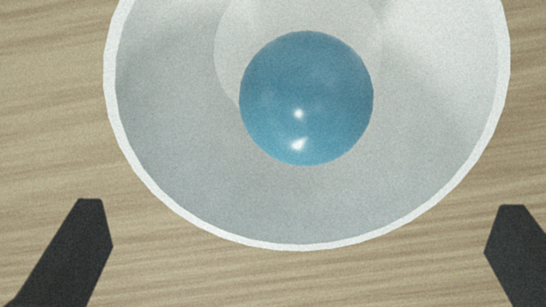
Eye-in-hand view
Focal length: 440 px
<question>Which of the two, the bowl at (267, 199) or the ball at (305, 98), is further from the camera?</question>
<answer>the bowl</answer>
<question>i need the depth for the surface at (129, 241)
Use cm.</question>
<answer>21.3 cm</answer>
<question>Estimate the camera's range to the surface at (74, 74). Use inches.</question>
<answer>6.5 in</answer>
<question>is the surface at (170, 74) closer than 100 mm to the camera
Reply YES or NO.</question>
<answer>NO</answer>
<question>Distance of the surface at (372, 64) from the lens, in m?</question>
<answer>0.158 m</answer>
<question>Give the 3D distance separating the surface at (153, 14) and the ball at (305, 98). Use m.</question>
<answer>0.050 m</answer>
